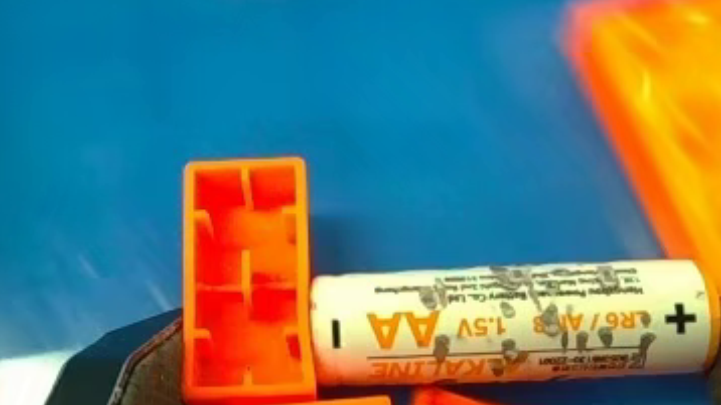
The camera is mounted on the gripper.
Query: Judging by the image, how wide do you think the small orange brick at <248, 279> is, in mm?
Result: 15 mm.
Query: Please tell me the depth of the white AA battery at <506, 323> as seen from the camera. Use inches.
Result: 3.9 in.
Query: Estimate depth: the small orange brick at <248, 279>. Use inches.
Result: 3.8 in.
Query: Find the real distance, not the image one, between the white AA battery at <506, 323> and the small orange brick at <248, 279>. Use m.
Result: 0.033 m.
